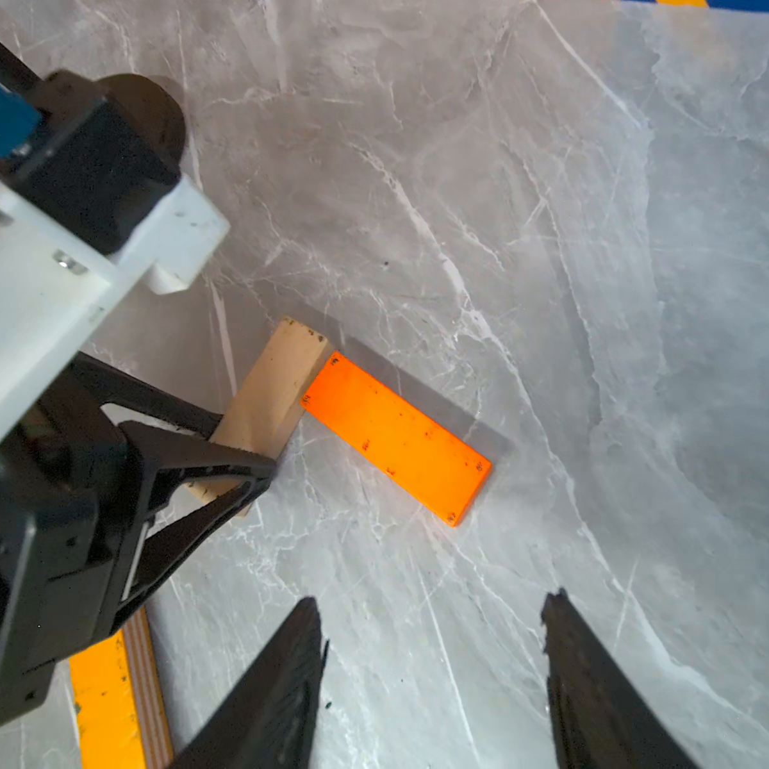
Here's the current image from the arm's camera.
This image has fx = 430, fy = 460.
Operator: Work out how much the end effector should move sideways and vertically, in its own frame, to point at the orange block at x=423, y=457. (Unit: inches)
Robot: Shift 0.2 inches left and 0.8 inches down.
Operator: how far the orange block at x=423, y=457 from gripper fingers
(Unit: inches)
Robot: I estimate 3.5 inches.
